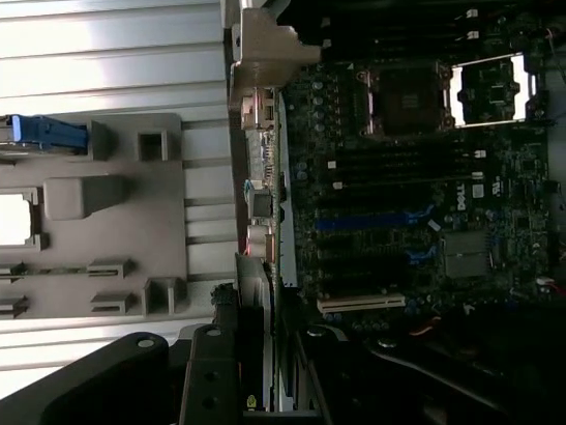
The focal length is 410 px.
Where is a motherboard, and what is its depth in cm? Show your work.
Position in the image: (419, 210)
Edges: (415, 62), (425, 315)
Apparent span = √((425 − 415)² + (315 − 62)²) = 253 px
Real span ≈ 25.6 cm
Distance = focal length × real span ÷ apparent span = 410 × 25.6 ÷ 253 = 41.5 cm
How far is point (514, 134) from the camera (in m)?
0.412
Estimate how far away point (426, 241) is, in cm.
41.4
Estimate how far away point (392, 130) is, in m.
0.405
